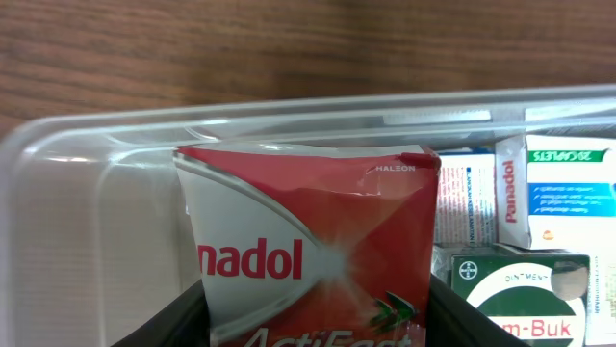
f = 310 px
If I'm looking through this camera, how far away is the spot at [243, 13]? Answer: 18.5 cm.
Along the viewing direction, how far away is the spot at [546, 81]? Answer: 19.2 cm.
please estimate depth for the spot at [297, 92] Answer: 18.6 cm.
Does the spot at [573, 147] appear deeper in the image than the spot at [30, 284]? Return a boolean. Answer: False
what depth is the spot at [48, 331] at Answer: 17.9 cm.
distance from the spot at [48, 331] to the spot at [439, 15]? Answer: 29.7 cm.
